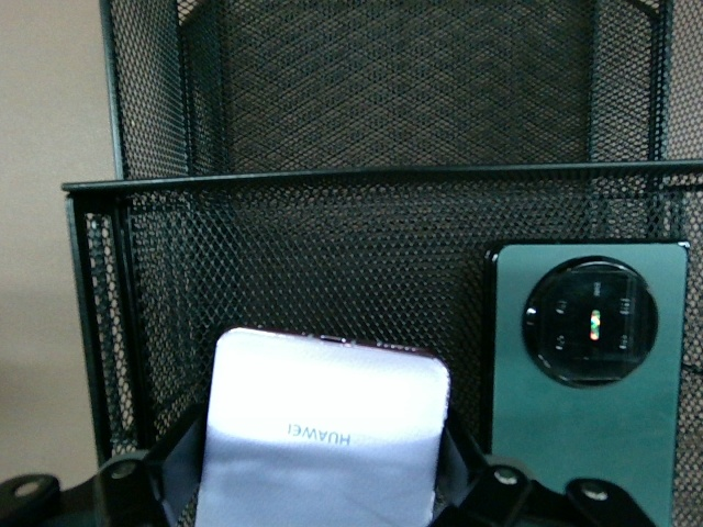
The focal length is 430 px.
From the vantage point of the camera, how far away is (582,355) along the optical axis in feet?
0.483

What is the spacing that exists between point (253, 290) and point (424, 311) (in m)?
0.114

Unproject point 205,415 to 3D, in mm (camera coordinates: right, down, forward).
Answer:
(-51, 51, 145)

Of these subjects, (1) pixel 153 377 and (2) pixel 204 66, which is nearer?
(1) pixel 153 377

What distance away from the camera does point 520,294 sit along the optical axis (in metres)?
0.147

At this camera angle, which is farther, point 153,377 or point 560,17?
point 560,17

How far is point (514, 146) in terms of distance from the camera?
0.911 ft

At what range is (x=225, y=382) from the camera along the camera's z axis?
0.127 metres

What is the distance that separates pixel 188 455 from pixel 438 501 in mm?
83

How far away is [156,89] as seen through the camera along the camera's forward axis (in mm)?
178

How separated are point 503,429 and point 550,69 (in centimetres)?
23.5

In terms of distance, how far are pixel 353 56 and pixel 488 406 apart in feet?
0.732

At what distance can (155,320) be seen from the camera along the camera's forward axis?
16.7cm

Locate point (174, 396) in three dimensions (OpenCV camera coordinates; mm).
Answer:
(-79, 57, 184)

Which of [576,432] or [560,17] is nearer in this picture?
[576,432]

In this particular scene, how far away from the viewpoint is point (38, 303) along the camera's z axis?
28.0 cm

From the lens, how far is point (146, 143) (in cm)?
17.0
